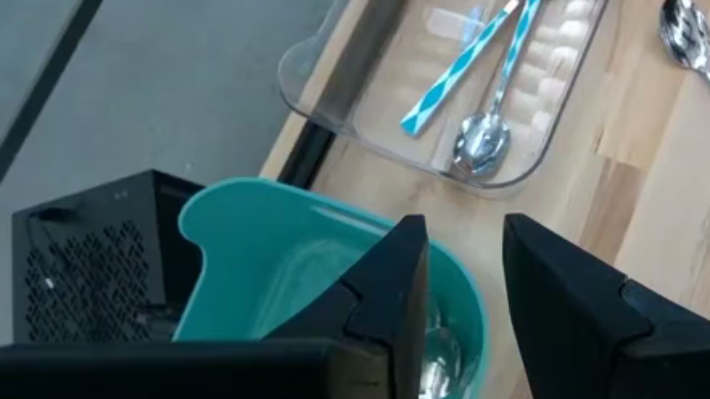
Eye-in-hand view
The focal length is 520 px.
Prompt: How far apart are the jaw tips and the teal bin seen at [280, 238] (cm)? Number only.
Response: 28.5

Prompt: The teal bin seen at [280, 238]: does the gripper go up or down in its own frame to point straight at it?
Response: down

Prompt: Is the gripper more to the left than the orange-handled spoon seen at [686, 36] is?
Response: yes

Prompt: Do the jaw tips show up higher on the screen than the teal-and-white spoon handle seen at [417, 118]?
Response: no

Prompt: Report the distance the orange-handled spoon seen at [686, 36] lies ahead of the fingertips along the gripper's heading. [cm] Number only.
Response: 27.4

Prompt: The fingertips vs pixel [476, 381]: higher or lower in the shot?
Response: higher

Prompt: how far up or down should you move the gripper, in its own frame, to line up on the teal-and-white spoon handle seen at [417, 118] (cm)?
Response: down by 5.9

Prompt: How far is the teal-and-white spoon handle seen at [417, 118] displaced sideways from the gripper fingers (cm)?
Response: left by 1.1

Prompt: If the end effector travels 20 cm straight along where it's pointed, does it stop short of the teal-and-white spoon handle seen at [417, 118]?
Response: yes

